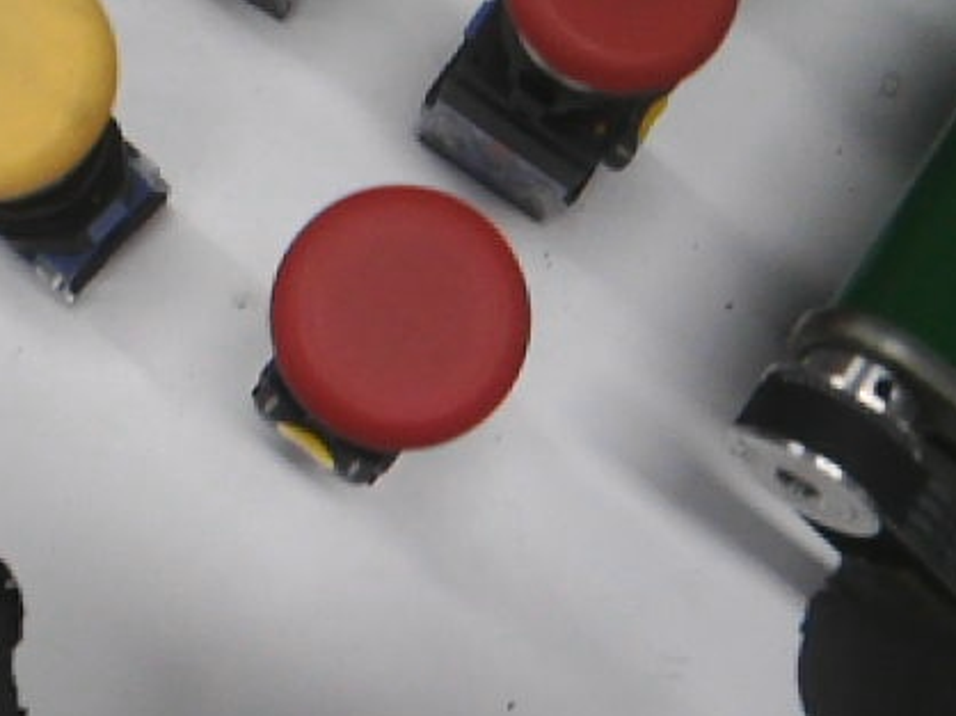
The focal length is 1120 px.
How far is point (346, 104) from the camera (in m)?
0.239
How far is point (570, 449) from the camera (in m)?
0.238
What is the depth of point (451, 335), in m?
0.162
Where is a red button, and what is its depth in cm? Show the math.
Position in the image: (403, 321)
Endpoints: (400, 188), (400, 449)
Size in pixels = 449 − 188 = 261 px
Real size ≈ 3.8 cm
Distance from the camera = focal length × real size ÷ size in pixels = 1120 × 3.8 ÷ 261 = 16.3 cm
